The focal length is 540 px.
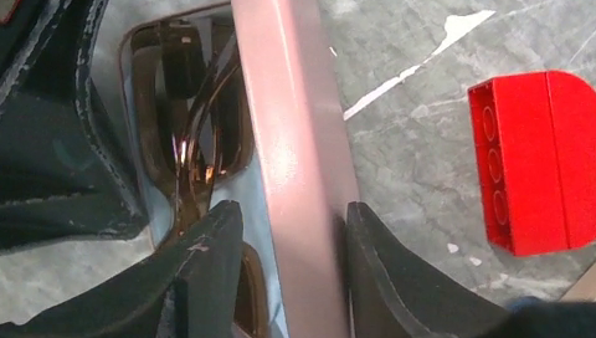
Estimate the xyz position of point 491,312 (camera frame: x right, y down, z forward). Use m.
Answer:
(0.027, 0.020, 0.074)

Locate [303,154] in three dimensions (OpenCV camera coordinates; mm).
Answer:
(1, -4, 130)

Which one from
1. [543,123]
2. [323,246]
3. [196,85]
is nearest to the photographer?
[323,246]

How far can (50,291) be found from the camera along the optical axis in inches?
9.05

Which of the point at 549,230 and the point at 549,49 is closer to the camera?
the point at 549,230

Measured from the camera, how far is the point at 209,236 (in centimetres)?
11.5

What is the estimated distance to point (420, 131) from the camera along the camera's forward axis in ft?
0.72

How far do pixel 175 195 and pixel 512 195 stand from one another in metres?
0.13

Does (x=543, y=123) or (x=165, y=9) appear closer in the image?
(x=543, y=123)

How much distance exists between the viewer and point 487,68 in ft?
0.72

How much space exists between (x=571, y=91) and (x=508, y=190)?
0.136 feet

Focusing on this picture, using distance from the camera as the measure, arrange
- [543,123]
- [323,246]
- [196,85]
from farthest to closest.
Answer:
[196,85]
[543,123]
[323,246]

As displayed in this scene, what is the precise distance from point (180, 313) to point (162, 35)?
0.15 metres

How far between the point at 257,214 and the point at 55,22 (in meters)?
0.12

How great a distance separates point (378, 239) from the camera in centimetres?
11.2

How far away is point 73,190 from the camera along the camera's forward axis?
0.17 m

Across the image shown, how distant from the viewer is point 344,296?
0.13 m

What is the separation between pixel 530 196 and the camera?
0.19 m

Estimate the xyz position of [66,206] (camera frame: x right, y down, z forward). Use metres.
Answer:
(-0.073, 0.012, 0.172)

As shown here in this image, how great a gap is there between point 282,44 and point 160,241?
12.4 cm

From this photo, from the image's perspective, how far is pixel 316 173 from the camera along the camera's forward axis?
130 mm

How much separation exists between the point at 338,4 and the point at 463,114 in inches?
2.72
